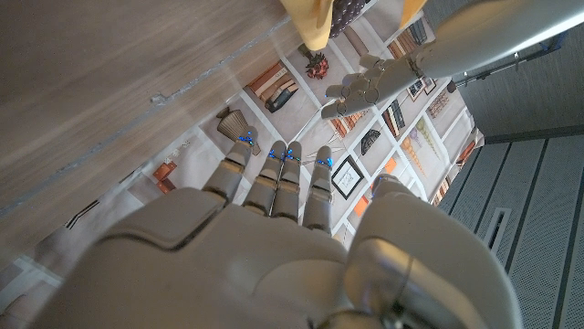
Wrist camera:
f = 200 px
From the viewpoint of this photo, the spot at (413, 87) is 32.3 inches away.
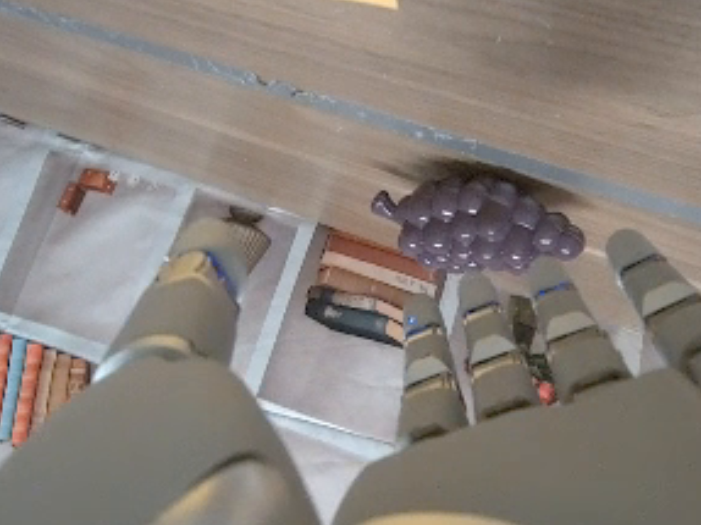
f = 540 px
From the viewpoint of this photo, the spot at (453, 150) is 12.7 inches away.
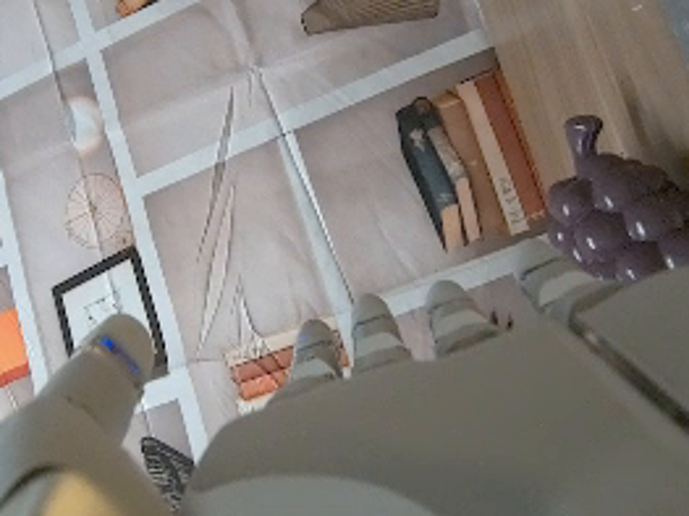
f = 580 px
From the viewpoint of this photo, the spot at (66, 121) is 20.5 inches away.
